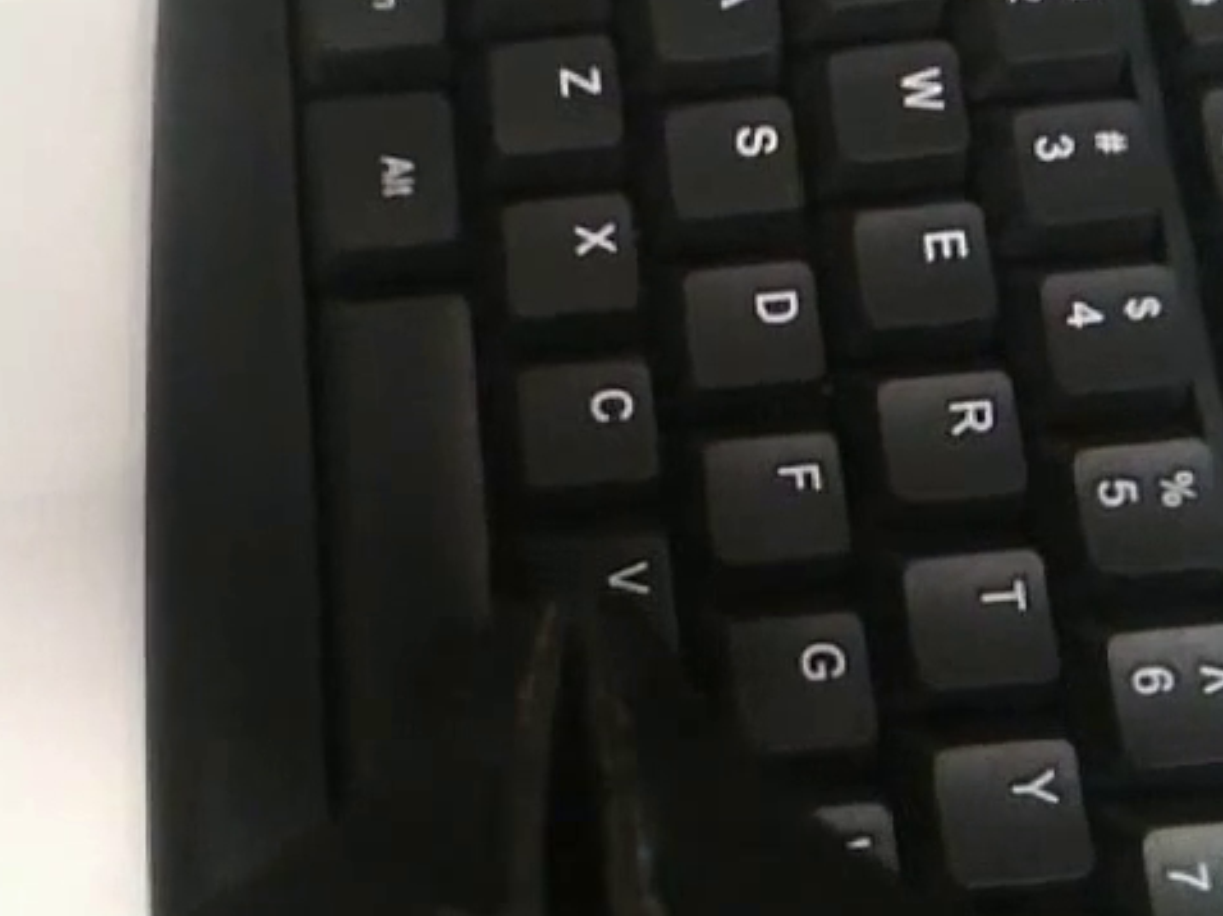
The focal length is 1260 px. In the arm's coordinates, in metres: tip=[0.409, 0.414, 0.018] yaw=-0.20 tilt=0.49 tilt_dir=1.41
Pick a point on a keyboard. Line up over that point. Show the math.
Keyboard: at (807, 249)
Where the gripper would land: (568, 747)
Offset right in the picture ≈ 0.025 m
Offset up in the picture ≈ 0.053 m
Picture right, in the arm's axes = (cos(yaw), sin(yaw)) = (cos(-0.20), sin(-0.20)) = (0.980, -0.199)
Picture up, in the arm's axes = (-sin(yaw), cos(yaw)) = (0.199, 0.980)
Move = offset right × picture right + offset up × picture up = 0.025 × (0.980, -0.199) + 0.053 × (0.199, 0.980) = (0.035, 0.047) m
Goal = tip + move = (0.409, 0.414) + (0.035, 0.047) = (0.444, 0.461) m
Distance to move = √(0.035² + 0.047²) = 0.059 m
Lined up before the move (within 0.02 m)? 0.059 ≥ 0.02, so no
